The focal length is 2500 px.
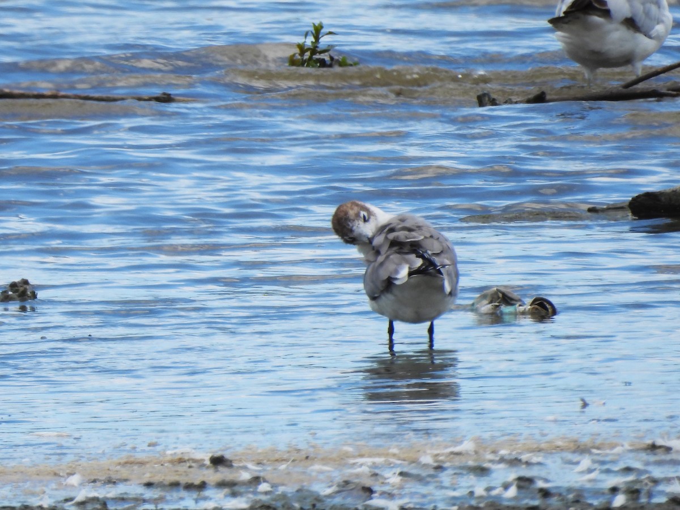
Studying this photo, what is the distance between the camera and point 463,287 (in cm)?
1323

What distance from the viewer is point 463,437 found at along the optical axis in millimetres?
7516

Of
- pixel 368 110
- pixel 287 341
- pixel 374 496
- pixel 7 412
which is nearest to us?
pixel 374 496

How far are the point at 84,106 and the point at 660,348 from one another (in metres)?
18.2

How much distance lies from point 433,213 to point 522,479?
38.7ft

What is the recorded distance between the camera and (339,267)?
14.7 metres

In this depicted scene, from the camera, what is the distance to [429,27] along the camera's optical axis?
40.4m

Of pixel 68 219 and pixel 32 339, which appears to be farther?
pixel 68 219

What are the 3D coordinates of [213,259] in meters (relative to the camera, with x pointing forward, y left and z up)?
(15.47, 0.78, -0.03)

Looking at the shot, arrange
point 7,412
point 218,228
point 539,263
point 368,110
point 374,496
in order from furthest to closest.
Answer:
point 368,110 > point 218,228 > point 539,263 > point 7,412 > point 374,496

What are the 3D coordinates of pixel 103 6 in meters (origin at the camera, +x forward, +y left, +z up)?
(43.25, 4.08, 4.30)

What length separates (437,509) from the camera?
6.04 meters

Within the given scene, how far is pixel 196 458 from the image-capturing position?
7.17m

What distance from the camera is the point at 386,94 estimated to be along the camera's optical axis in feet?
98.1

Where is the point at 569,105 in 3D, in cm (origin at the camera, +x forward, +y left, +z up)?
(2684, -247, 161)

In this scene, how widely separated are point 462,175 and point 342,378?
11.2m

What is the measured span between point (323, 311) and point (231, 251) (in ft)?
11.6

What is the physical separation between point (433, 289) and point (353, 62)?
23989 mm

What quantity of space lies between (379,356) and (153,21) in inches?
1215

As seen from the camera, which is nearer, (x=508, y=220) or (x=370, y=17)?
(x=508, y=220)

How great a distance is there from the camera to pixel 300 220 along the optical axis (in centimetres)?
1784

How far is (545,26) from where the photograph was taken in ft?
134
